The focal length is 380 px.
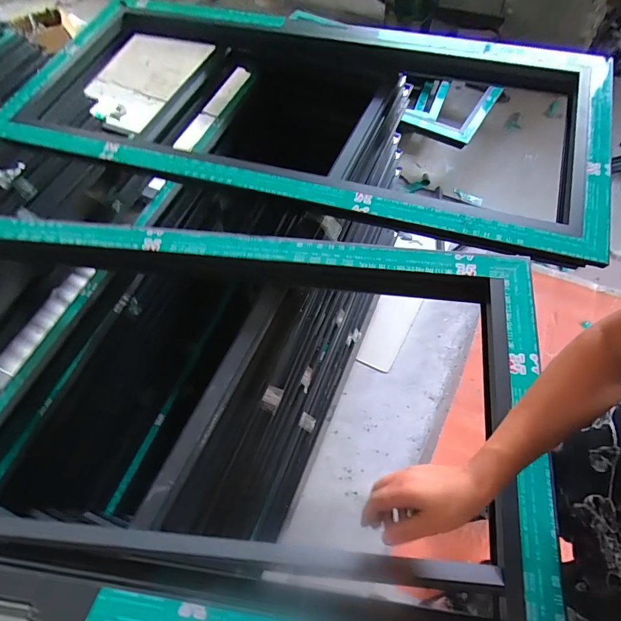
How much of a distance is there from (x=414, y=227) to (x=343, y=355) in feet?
2.430

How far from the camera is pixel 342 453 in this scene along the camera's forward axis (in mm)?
1319

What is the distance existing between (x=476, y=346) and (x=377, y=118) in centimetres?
87.3

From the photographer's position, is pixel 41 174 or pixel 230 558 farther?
pixel 41 174

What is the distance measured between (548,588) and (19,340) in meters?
1.935

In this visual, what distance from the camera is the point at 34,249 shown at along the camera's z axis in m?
0.758

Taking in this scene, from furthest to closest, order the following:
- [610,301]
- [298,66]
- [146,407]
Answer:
[610,301], [146,407], [298,66]

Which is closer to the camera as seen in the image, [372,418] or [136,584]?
[136,584]

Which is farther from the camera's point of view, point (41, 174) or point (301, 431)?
point (41, 174)

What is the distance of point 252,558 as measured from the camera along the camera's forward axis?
0.464 m

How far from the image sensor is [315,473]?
128.7 cm

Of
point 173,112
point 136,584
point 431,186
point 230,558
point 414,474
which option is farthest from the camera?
point 431,186

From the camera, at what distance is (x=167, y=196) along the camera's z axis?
947mm

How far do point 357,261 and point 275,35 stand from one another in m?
0.704

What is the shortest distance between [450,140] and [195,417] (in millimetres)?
1697

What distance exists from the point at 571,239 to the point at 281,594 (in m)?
0.698

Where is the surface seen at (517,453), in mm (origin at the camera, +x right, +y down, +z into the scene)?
(216, 150, 373)

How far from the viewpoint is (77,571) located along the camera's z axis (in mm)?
524

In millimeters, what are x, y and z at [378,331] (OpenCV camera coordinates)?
(275, 88, 1489)

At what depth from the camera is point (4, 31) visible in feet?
4.215

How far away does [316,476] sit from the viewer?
1285mm

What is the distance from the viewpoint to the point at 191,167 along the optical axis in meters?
0.786

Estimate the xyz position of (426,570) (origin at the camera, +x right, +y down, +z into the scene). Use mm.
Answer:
(140, 312, 432)
